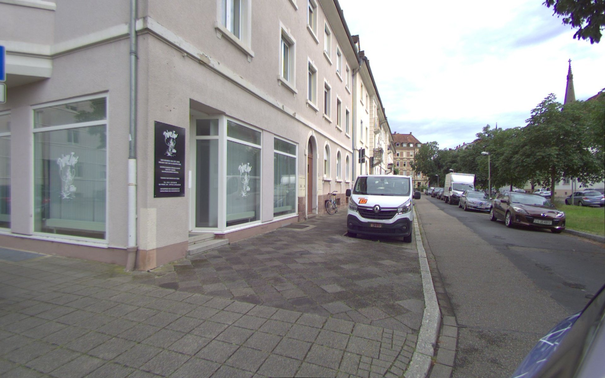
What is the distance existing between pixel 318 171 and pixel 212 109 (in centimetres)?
793

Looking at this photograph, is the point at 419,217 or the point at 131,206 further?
the point at 419,217

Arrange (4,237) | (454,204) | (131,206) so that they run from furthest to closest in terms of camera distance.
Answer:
(454,204)
(4,237)
(131,206)

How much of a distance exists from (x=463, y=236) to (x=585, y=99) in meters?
20.1

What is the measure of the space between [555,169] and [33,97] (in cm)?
2918

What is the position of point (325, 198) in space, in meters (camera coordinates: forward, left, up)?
(15.71, -1.37, -0.63)

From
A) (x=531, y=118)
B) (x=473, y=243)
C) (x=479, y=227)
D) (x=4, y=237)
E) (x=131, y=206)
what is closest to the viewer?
(x=131, y=206)

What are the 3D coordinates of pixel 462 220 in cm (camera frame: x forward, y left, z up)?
(1455, -763, -155)

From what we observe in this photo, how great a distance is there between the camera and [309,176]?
14.0m

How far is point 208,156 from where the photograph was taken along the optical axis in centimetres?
746

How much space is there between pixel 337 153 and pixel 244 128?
33.0 ft

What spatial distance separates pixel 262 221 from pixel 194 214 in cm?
230

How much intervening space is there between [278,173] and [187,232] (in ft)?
18.0

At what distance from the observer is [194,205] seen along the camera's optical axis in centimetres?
828

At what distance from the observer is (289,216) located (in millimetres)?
11084

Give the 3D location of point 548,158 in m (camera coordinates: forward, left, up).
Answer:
(22.99, -18.41, 1.87)

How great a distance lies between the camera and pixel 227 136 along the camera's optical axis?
7422 millimetres

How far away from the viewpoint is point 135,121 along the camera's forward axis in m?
5.18

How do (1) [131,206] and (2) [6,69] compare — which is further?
(1) [131,206]

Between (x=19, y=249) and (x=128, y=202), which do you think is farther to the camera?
(x=19, y=249)

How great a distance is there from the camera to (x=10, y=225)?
22.4ft

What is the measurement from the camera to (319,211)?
48.2 ft

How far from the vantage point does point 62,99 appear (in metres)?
6.09
